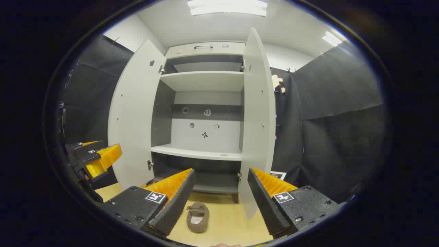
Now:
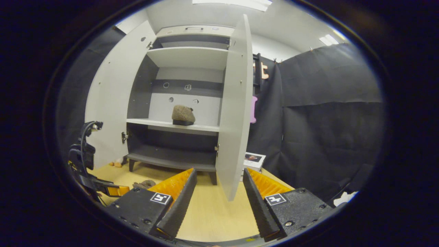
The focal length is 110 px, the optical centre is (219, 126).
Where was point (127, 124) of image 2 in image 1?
[152, 153]
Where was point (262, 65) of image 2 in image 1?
[278, 78]
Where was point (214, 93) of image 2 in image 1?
[234, 117]
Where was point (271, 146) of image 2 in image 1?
[292, 161]
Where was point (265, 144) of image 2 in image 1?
[286, 159]
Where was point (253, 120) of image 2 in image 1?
[274, 137]
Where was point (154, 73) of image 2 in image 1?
[172, 98]
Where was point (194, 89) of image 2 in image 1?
[214, 113]
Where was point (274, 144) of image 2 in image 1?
[295, 158]
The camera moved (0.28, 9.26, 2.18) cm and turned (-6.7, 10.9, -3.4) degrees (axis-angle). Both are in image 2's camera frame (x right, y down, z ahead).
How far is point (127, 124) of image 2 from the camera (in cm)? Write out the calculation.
Same point in image 1: (152, 153)
Lens distortion: too large to triangulate
Estimated depth ≈ 39.8 cm
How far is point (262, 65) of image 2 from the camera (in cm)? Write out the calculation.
Same point in image 1: (278, 78)
Lens distortion: too large to triangulate
Estimated depth ≈ 96.1 cm
